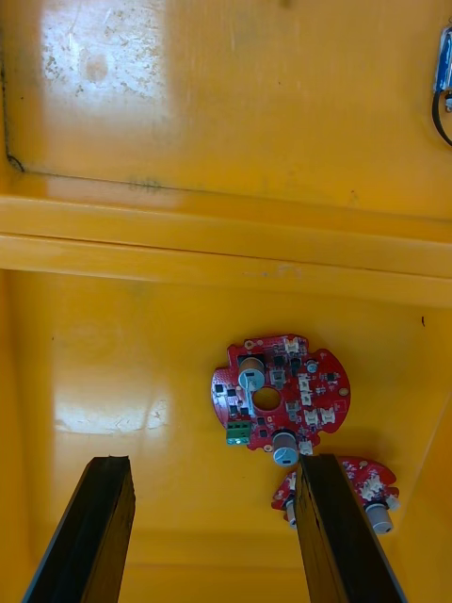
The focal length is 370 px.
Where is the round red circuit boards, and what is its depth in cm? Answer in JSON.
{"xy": [279, 393], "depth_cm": 24.6}
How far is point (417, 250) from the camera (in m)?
0.159
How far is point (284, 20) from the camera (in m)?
0.184
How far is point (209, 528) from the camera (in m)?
0.300
